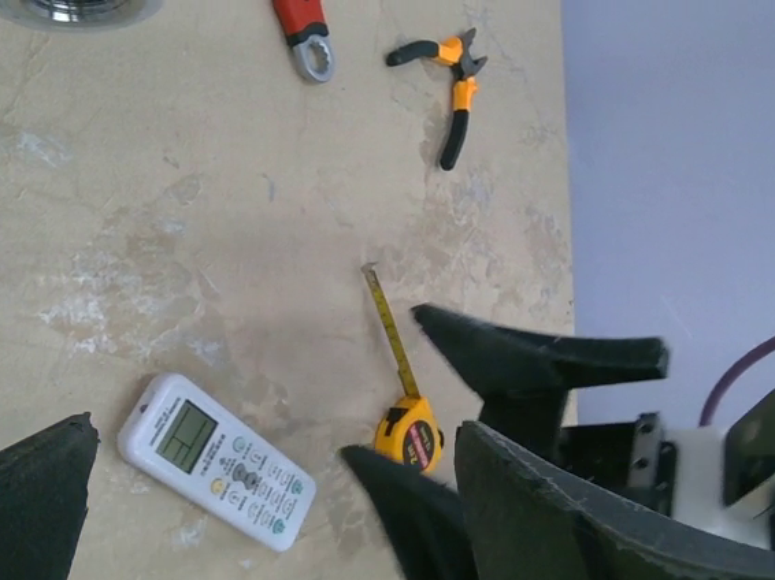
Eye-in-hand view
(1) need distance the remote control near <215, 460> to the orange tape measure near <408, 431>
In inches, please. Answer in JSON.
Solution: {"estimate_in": 6.9}
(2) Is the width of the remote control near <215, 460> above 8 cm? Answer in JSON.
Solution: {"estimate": false}
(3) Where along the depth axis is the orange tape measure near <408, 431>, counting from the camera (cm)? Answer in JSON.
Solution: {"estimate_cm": 43.5}
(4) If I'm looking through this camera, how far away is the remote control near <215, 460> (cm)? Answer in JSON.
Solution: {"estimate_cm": 30.9}
